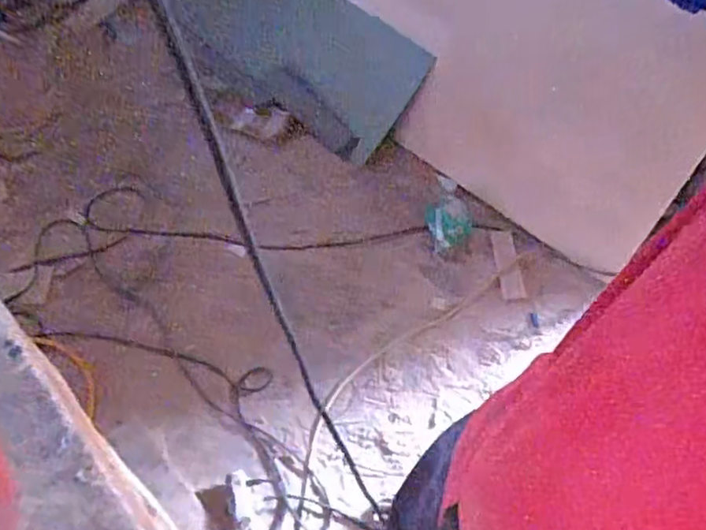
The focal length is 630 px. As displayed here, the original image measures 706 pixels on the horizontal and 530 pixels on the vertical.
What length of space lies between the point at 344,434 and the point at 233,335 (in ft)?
1.176

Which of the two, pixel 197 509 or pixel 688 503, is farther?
pixel 197 509

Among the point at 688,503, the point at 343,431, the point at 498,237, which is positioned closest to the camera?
the point at 688,503

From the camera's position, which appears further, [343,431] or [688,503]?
[343,431]

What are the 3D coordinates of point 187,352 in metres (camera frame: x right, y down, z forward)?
(-0.391, 0.208, 1.475)

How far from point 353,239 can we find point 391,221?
0.338 ft

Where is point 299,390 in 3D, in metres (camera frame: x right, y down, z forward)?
(-0.124, 0.293, 1.465)

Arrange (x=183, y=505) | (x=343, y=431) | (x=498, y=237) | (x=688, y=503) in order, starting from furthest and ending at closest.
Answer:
(x=498, y=237), (x=343, y=431), (x=183, y=505), (x=688, y=503)

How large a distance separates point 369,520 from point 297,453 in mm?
211

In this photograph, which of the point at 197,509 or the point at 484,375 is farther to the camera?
the point at 484,375

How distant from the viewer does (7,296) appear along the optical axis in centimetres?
148.4

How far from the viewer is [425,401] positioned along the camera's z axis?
1432 mm

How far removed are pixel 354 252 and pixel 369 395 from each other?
353 millimetres

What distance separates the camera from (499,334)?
1.555 meters

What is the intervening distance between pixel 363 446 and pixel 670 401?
3.464 ft

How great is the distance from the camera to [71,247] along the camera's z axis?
1533 mm

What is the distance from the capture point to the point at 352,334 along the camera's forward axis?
5.181ft

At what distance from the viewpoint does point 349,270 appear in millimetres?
1566

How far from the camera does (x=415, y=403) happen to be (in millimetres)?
1429

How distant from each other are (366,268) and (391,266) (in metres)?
0.063

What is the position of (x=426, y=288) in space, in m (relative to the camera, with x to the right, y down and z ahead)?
(0.184, 0.058, 1.577)

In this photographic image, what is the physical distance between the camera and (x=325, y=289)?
1.566 m

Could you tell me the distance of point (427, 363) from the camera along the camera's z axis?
1456mm
